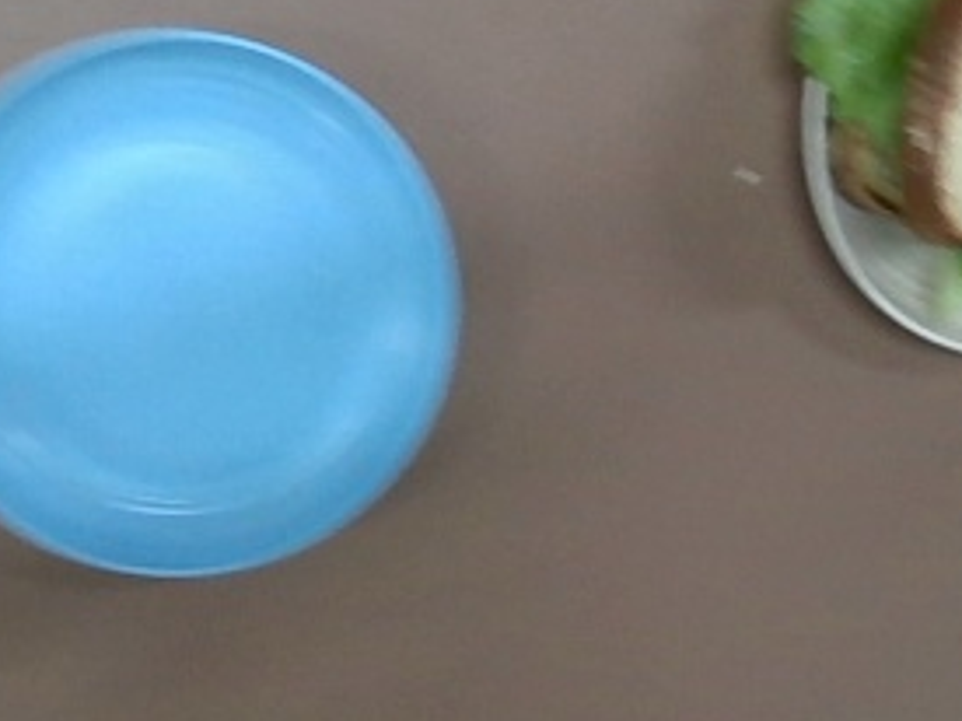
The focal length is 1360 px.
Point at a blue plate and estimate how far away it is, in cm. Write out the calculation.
Position in the image: (176, 278)
Opposite edges: (173, 33), (173, 575)
Apparent span = 575 - 33 = 542 px
Real span ≈ 19.9 cm
Distance from the camera = focal length * real span / apparent span = 1360 * 19.9 / 542 = 49.9 cm
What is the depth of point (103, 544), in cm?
51.3
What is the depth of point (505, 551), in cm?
56.0
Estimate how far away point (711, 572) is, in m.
0.579
